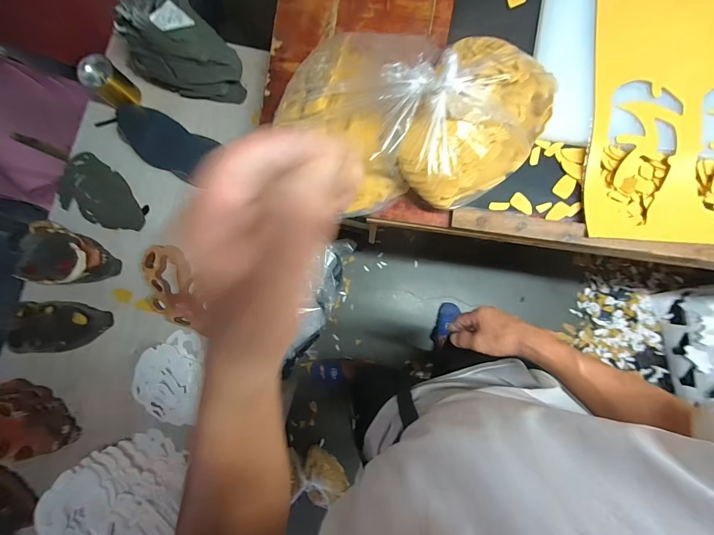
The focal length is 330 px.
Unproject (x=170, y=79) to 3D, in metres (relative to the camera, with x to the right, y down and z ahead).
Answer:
(-0.390, -0.395, 0.690)

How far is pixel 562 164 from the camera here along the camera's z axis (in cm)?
54.9

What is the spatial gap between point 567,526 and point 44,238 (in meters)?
0.901

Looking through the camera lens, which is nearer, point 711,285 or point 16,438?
point 16,438

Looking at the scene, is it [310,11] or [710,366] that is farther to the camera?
[710,366]

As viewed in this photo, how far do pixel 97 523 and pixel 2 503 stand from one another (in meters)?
0.354

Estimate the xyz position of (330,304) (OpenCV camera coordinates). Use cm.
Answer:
(-9.4, 13.2, 117.3)

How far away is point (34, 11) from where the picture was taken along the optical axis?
44.98 inches

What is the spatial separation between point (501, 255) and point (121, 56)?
1.400 meters

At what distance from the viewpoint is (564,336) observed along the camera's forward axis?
4.536ft

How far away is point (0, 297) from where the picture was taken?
111.8 cm

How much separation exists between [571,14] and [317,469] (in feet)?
5.084

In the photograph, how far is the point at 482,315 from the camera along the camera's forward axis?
1.732ft

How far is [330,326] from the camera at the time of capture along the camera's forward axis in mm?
1416

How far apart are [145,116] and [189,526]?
2.633 ft

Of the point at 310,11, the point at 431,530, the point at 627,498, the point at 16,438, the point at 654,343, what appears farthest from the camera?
the point at 654,343

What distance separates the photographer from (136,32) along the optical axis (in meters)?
0.625

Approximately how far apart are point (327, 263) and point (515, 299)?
0.833 meters

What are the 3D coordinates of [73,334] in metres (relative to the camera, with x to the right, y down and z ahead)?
(-0.624, 0.149, 0.726)

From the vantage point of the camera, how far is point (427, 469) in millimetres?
319

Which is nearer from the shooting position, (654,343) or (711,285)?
(711,285)

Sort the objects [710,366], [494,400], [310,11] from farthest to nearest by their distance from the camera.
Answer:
1. [710,366]
2. [310,11]
3. [494,400]

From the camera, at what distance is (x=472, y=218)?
0.535 meters
